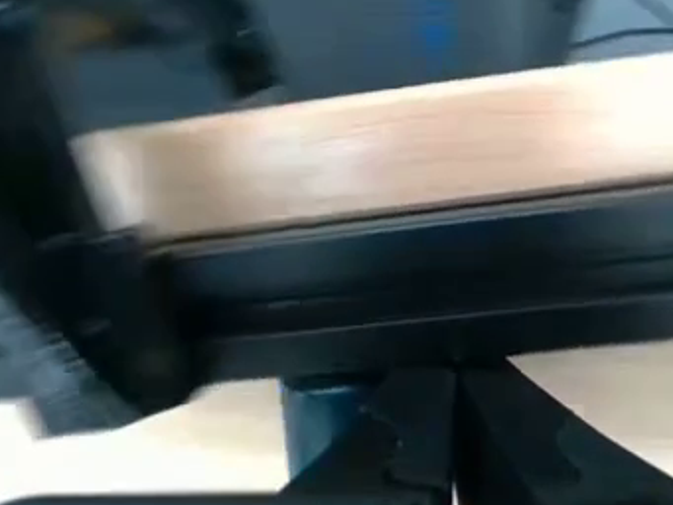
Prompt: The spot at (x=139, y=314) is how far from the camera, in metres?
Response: 0.079 m

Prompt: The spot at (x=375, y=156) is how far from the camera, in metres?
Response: 0.079 m

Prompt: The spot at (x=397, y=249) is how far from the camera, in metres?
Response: 0.080 m

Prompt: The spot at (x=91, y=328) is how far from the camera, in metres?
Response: 0.077 m

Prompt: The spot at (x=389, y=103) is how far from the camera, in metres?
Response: 0.077 m

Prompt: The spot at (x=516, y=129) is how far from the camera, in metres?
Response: 0.075 m

